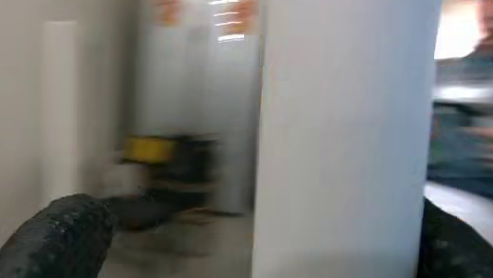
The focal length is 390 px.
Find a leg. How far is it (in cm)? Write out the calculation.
Location: (341, 173)
Opposite edges: (257, 168), (424, 175)
Size in the image = √((424 − 257)² + (175 − 168)²) = 167 px
True size ≈ 3.0 cm
Distance = focal length × true size ÷ size in the image = 390 × 3.0 ÷ 167 = 7.0 cm
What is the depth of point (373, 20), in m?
0.06
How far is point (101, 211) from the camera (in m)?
0.09
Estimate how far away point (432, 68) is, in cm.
6.7
